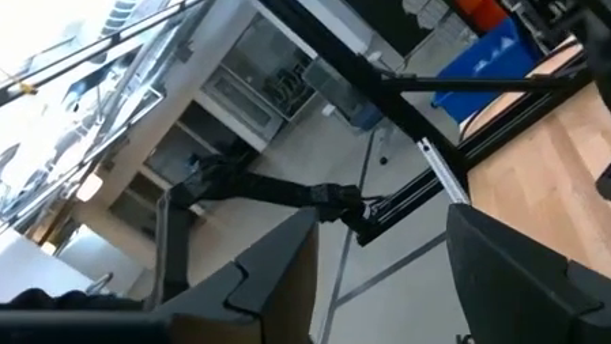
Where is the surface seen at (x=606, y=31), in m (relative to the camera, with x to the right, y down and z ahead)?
(0.175, -0.081, 0.236)

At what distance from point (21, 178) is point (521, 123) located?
564.4 centimetres

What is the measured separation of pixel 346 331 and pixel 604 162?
2.110m

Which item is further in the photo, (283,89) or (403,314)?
(283,89)

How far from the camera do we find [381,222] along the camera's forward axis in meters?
0.918

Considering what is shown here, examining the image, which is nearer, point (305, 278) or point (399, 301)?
point (305, 278)

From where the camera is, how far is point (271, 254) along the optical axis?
7.8 cm

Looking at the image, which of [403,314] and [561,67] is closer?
[561,67]

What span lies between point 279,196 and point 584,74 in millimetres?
588

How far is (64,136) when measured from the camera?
5.240 m

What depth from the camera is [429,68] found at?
3.530 m

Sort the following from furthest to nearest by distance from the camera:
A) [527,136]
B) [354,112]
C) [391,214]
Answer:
[354,112]
[391,214]
[527,136]

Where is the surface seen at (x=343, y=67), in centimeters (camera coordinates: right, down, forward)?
(6.6, -17.8, 73.2)

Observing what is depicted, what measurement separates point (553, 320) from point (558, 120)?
0.714 metres

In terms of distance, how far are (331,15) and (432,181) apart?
4395mm

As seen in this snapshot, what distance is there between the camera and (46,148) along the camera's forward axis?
16.977 ft

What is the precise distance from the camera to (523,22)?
214.1cm

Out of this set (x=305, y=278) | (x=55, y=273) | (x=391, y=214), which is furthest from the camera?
(x=55, y=273)

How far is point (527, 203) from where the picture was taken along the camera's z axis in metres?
0.608

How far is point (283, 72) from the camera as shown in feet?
17.865

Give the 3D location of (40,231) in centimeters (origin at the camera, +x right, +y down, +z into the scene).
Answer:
(-309.7, 69.2, 542.4)

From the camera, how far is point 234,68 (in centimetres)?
541.2

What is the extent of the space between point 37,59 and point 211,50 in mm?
1894
